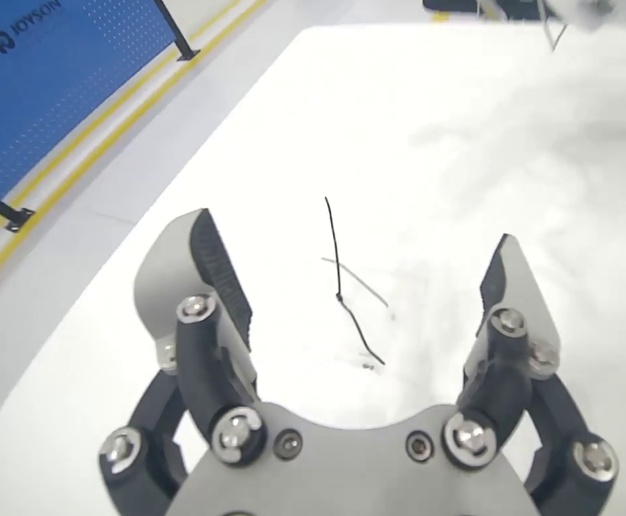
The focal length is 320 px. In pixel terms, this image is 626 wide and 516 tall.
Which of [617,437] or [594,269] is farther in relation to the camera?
[594,269]

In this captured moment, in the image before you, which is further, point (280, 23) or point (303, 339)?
point (280, 23)

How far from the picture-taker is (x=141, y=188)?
4.983 feet

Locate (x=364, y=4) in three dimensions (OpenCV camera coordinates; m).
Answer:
(0.329, -1.700, 1.892)

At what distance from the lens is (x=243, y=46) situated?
79.71 inches

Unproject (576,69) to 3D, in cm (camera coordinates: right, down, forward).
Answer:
(33.9, -24.2, 33.6)

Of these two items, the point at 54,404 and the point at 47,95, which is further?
the point at 47,95

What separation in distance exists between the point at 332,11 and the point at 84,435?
2.494m

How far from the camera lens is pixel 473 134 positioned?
0.347 metres

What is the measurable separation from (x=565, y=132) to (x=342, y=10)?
2242mm

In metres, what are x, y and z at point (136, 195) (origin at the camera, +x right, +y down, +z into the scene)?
(-0.814, -0.291, 1.504)

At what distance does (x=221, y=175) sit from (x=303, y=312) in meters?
0.249

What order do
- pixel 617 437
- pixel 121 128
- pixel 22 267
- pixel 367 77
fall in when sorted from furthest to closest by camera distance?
pixel 121 128 > pixel 22 267 > pixel 367 77 > pixel 617 437

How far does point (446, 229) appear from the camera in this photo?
0.300 m

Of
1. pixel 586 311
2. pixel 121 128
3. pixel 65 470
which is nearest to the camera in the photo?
pixel 586 311

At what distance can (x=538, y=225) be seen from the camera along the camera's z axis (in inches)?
10.52

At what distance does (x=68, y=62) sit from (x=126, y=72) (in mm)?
312

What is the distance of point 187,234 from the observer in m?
0.104

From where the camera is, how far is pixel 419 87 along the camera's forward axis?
1.391ft

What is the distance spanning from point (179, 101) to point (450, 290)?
2096 millimetres

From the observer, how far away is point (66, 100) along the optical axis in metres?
1.680

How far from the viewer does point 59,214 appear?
5.375ft

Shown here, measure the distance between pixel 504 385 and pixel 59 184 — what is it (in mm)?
2227
